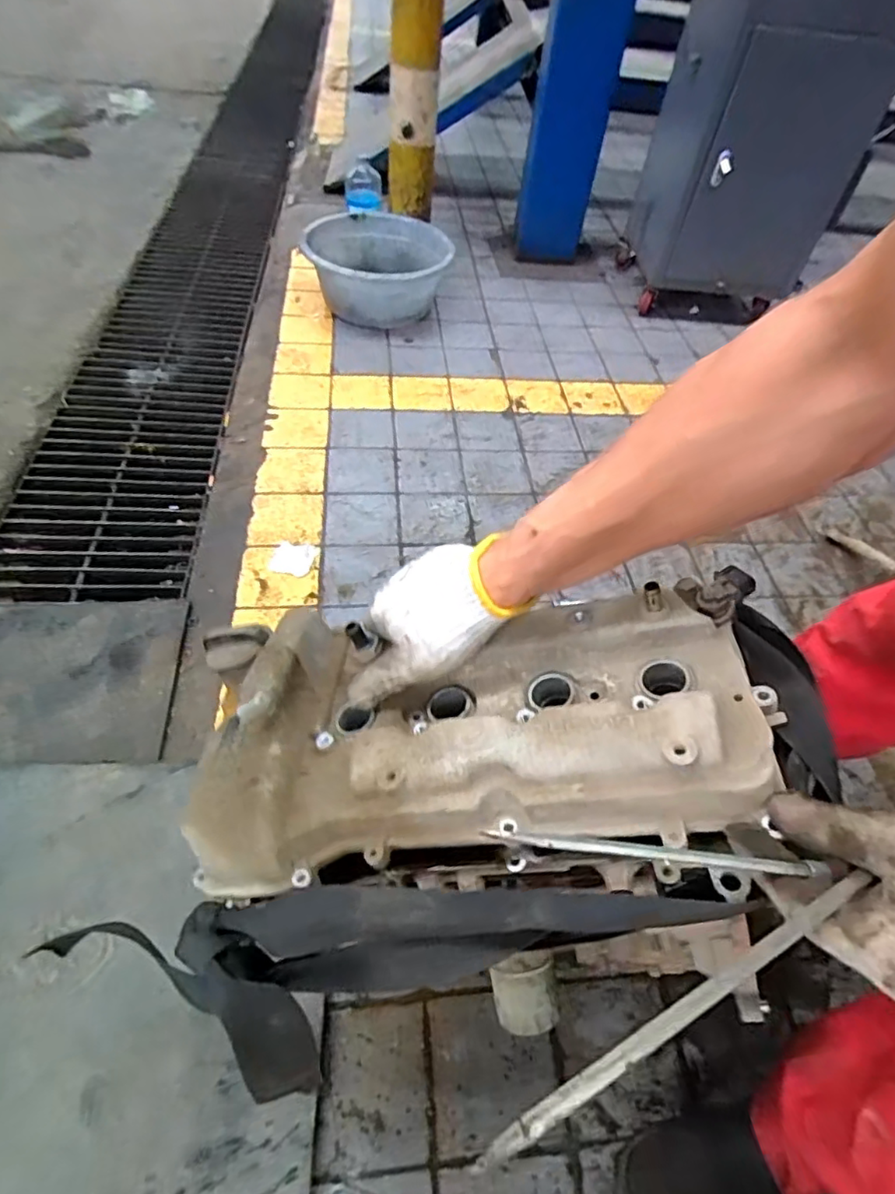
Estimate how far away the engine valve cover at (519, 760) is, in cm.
41.9
